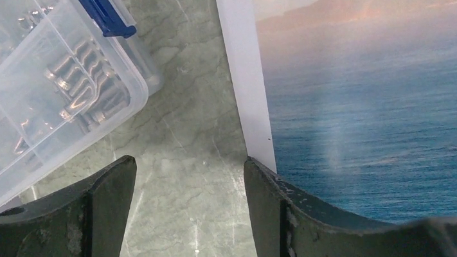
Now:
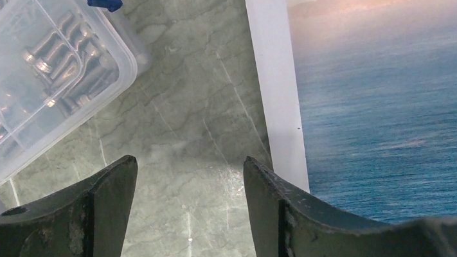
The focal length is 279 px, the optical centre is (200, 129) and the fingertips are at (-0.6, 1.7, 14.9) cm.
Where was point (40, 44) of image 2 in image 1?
[59, 64]
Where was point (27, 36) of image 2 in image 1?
[49, 56]
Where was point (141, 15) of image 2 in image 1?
[155, 37]
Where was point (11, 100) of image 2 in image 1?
[33, 112]
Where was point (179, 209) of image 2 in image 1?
[187, 222]
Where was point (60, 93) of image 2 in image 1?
[78, 112]
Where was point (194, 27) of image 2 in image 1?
[205, 50]
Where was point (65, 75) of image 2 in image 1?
[82, 93]
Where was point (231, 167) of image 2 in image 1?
[237, 185]
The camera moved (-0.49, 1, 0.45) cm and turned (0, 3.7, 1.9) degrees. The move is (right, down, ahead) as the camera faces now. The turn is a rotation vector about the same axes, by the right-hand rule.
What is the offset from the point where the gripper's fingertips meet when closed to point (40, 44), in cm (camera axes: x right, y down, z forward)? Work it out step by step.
Same point in image 1: (59, 64)
Lens distortion: small
With the camera's turn undone = (59, 64) rotated by (0, -3.7, -1.9) degrees = (33, 67)
Parallax in y = 67 − 44 = 23 px
Pixels from centre = 67 − 129 = -62 px
Depth = (focal length × move down − pixels from centre × move ahead) / parallax = (279 × 1 − (-62) × 0.45) / 23 = (279 − (-27.9)) / 23 = 306.9 / 23 = 13.3 cm
Right of the camera = (x − centre x) × depth / focal length = (40 − 200) × 13.3 / 279 = -7.6 cm
Down from the camera = (y − centre y) × depth / focal length = (44 − 129) × 13.3 / 279 = -4.1 cm
From the fingertips = (right, down, depth) − fingertips = (-7.6, -4.1, 13.3) − (-0.6, 1.7, 14.9) = (-7.0, -5.8, -1.6) cm
If I closed now, would that point be between the fingertips? no
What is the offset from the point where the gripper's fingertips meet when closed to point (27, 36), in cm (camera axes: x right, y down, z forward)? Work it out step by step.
Same point in image 1: (49, 56)
Lens distortion: small
With the camera's turn undone = (49, 56) rotated by (0, -3.7, -1.9) degrees = (22, 59)
Parallax in y = 59 − 36 = 23 px
Pixels from centre = 59 − 129 = -70 px
Depth = (focal length × move down − pixels from centre × move ahead) / parallax = (279 × 1 − (-70) × 0.45) / 23 = (279 − (-31.5)) / 23 = 310.5 / 23 = 13.5 cm
Right of the camera ≈ -8.5 cm
Down from the camera ≈ -4.6 cm
From the fingertips = (right, down, depth) − fingertips = (-8.5, -4.6, 13.5) − (-0.6, 1.7, 14.9) = (-7.9, -6.3, -1.4) cm
If I closed now, would that point be between the fingertips? no
